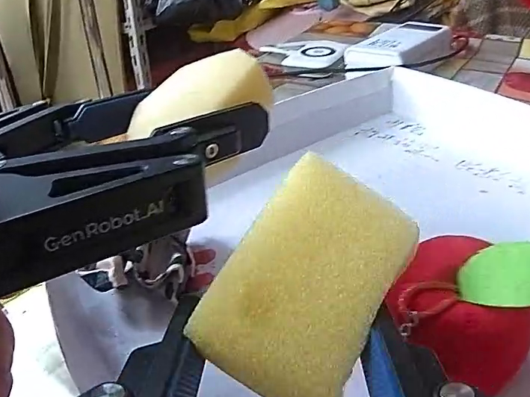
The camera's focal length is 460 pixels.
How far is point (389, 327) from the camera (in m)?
0.102
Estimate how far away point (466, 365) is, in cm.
13.1
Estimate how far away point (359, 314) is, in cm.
10.7
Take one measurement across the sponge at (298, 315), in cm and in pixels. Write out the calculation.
True span ≈ 5.9 cm
Endpoints: (251, 389), (376, 193)
Apparent span = √((376 − 251)² + (389 − 193)²) = 232 px
